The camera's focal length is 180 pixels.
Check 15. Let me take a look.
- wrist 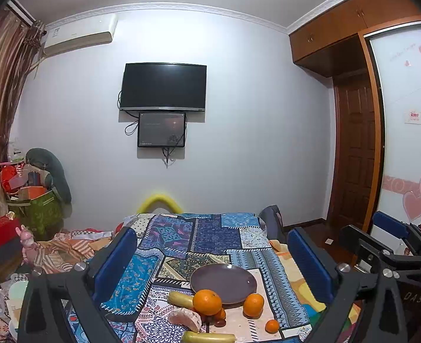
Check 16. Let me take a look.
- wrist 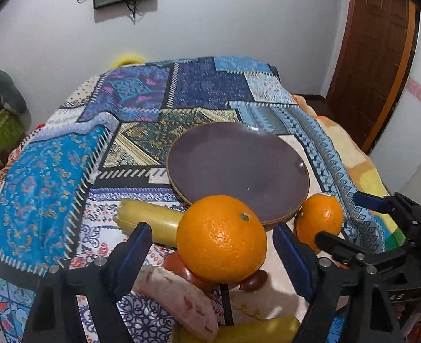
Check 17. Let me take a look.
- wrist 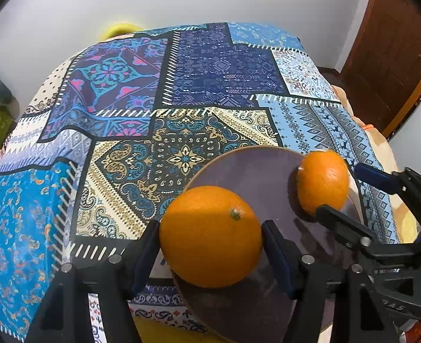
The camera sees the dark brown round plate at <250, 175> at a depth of 17cm.
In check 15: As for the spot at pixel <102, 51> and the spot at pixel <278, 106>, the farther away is the spot at pixel <278, 106>.
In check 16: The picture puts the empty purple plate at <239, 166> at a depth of 25cm.
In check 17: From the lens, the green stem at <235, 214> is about 10cm away.
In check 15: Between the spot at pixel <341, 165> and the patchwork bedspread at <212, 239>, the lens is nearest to the patchwork bedspread at <212, 239>.
